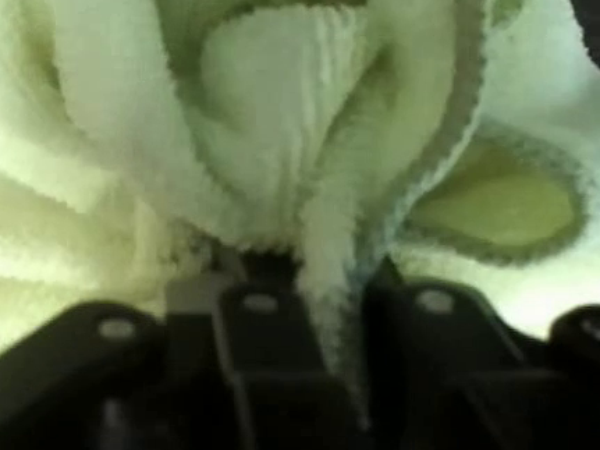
Q: Estimate the real-world distance between point (x=398, y=237) and point (x=155, y=138).
A) 0.024 m
B) 0.037 m
A: B) 0.037 m
Q: Quick sanity check: point (x=148, y=347) more than 0.2 m out from the camera?
A) Yes
B) No
A: B) No
Q: Quick one: depth of point (x=398, y=237)?
A) 0.147 m
B) 0.498 m
C) 0.080 m
D) 0.271 m
A: A) 0.147 m
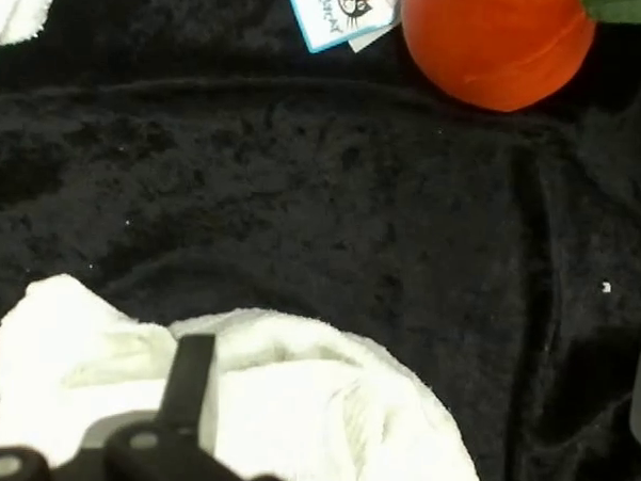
Q: Estimate the real-world distance between the white cloth near (x=342, y=444) and point (x=30, y=329).
A) 0.045 m
B) 0.271 m
C) 0.082 m
D) 0.149 m
A: D) 0.149 m
Q: Quick sanity check: the white cloth near (x=342, y=444) more than 0.17 m out from the camera?
A) No
B) Yes
A: B) Yes
Q: Quick one: depth of the plush near (x=497, y=7)?
A) 0.160 m
B) 0.290 m
A: B) 0.290 m
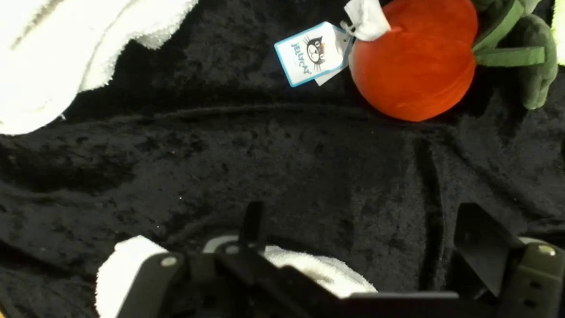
Q: Estimate the real-world distance between point (x=68, y=261) and the Jellycat plush toy near (x=414, y=57).
A) 0.041 m
B) 0.076 m
C) 0.143 m
D) 0.268 m
A: D) 0.268 m
Q: Quick sanity check: point (x=356, y=126) more than 0.5 m out from the camera?
A) Yes
B) No
A: B) No
Q: Quick one: depth of the Jellycat plush toy near (x=414, y=57)?
A) 0.191 m
B) 0.394 m
A: A) 0.191 m
